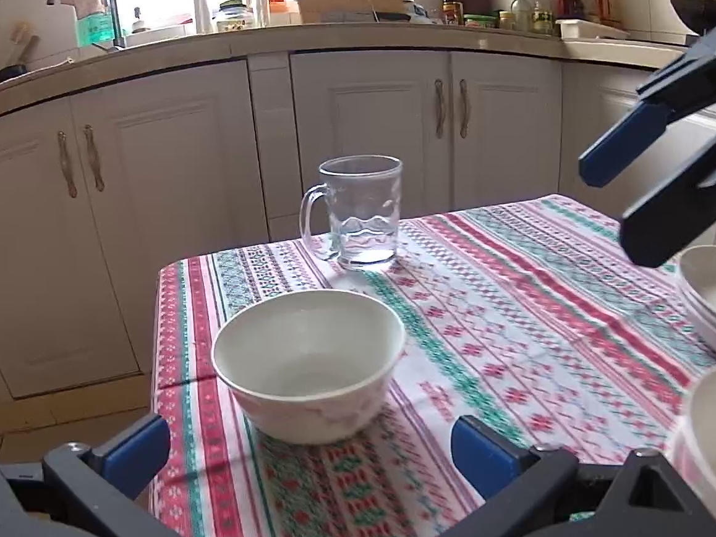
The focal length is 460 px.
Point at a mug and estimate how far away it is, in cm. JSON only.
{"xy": [362, 186], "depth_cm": 39.1}
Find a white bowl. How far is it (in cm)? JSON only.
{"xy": [307, 363], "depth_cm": 29.4}
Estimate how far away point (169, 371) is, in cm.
32.2
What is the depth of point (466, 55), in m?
0.924
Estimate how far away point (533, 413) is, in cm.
24.8
